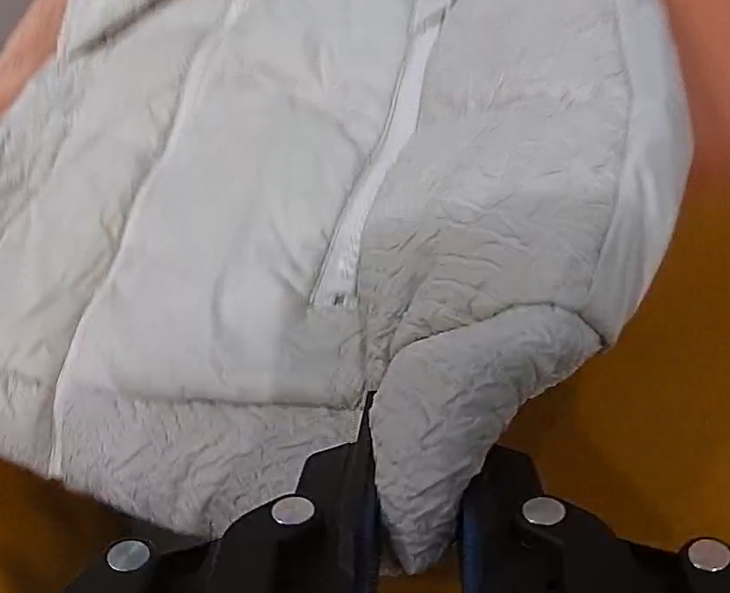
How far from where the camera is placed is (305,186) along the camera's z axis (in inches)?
7.95

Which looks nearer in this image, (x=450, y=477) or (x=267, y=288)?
(x=450, y=477)

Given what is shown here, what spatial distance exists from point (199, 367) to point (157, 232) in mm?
69

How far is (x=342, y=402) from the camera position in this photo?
16.3 centimetres

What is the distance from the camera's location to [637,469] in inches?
6.39

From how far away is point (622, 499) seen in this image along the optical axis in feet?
0.529

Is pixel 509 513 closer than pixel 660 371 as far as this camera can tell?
Yes

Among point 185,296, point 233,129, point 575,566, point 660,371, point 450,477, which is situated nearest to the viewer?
point 575,566

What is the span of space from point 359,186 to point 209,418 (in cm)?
9.8

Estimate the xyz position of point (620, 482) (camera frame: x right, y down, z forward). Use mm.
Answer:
(86, 65, 163)

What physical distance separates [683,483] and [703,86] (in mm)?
163

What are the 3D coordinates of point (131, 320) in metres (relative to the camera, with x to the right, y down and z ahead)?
(-0.095, 0.011, 0.207)

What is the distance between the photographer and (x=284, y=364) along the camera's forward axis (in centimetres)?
17.6

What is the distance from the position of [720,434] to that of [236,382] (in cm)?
16.7

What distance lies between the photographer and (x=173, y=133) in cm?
24.6

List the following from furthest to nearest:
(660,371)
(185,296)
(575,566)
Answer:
(185,296) > (660,371) > (575,566)

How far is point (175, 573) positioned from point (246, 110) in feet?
0.657

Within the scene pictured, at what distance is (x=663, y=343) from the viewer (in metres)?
0.171

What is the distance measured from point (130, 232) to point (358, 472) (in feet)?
0.606

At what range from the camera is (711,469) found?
150 millimetres

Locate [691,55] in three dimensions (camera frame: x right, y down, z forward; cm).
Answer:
(14.5, -10.8, 19.4)

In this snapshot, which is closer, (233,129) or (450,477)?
(450,477)

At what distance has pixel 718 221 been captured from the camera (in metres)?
0.172
